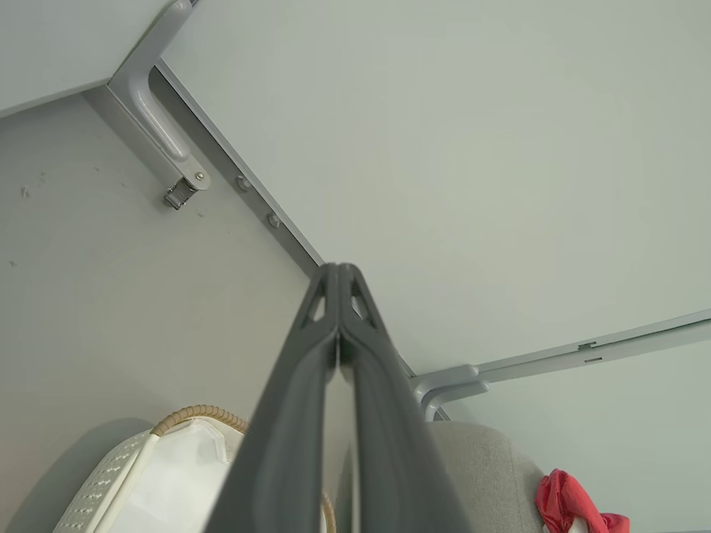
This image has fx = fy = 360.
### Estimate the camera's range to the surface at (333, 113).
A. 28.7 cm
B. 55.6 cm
B. 55.6 cm

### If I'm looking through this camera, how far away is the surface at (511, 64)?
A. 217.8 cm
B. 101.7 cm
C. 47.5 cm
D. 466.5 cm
C. 47.5 cm

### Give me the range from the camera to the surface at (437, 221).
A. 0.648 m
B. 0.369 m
A. 0.648 m

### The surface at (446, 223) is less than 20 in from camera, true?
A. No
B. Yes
A. No

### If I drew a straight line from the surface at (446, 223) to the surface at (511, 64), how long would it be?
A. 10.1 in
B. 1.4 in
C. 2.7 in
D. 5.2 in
A. 10.1 in

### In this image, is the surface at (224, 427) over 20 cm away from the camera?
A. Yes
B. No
A. Yes

